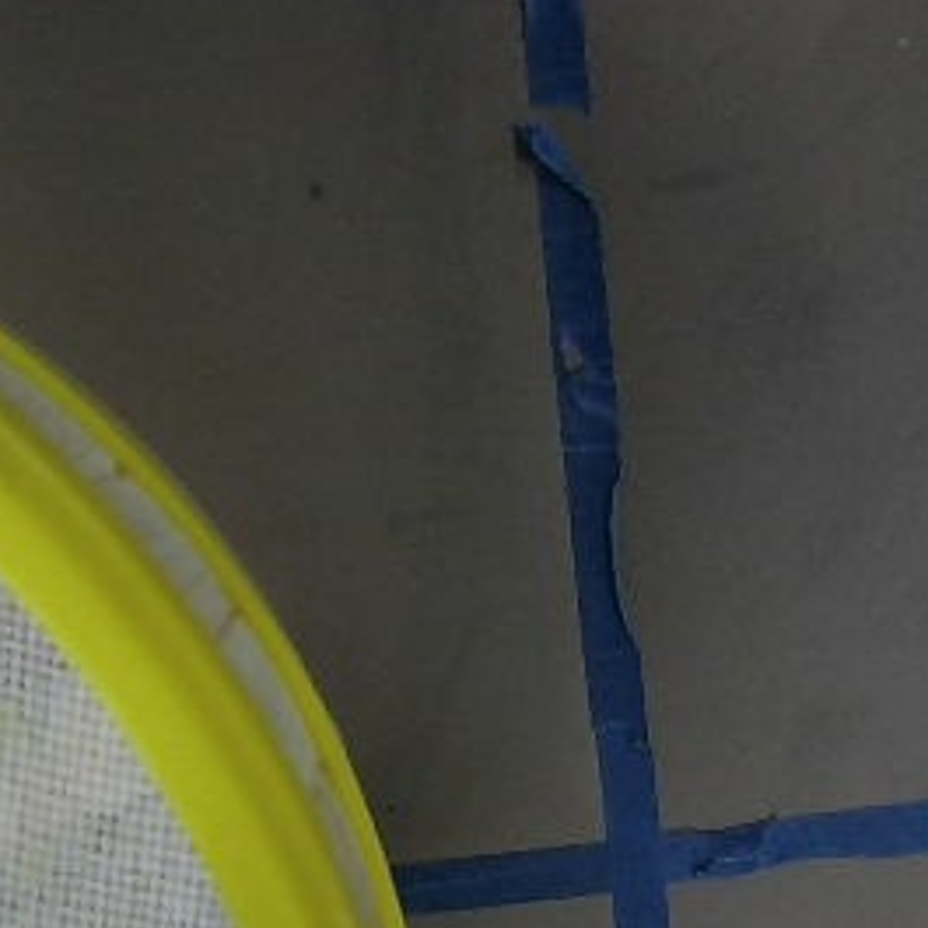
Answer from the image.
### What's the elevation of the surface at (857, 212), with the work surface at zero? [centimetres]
0.0

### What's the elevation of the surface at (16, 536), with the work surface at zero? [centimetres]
16.9

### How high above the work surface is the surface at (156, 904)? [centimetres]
14.3

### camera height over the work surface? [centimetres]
29.1

